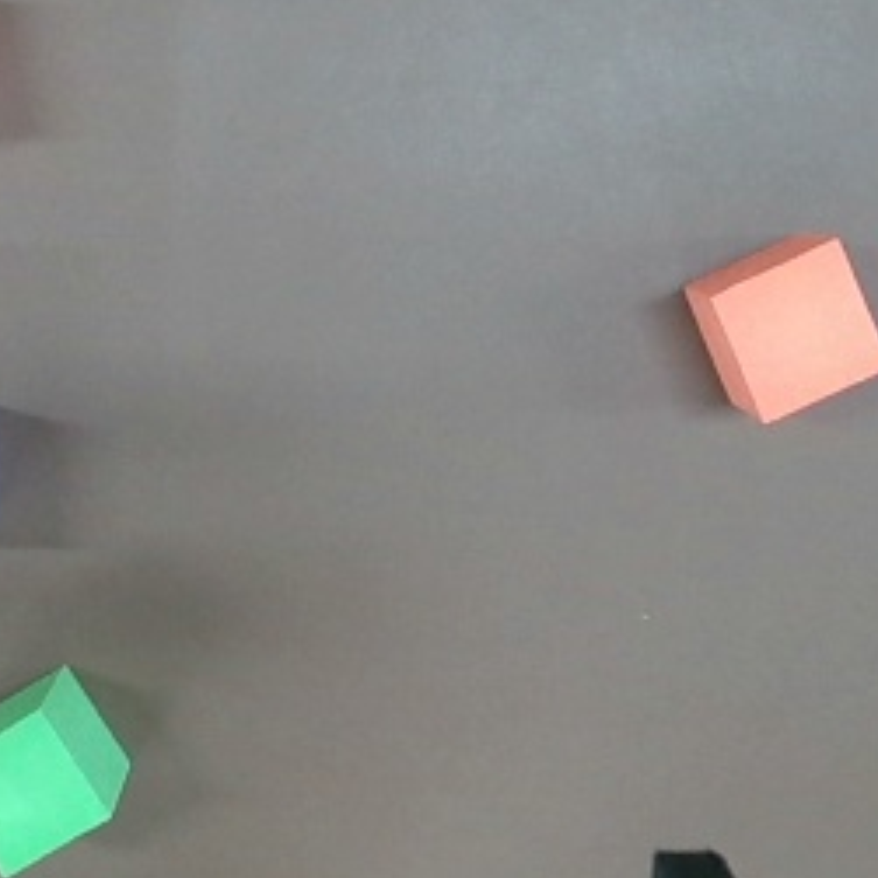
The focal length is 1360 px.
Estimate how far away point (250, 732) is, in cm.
67.1
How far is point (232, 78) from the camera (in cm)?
62.7
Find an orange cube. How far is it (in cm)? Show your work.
Location: (792, 330)
Edges: (756, 252), (819, 400)
Size in pixels = sqrt((819 - 756)^2 + (400 - 252)^2) = 161 px
Real size: about 7.0 cm
Depth = focal length * real size / size in pixels = 1360 * 7.0 / 161 = 59.1 cm
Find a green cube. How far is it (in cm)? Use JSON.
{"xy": [36, 767], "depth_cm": 60.8}
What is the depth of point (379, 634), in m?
0.663
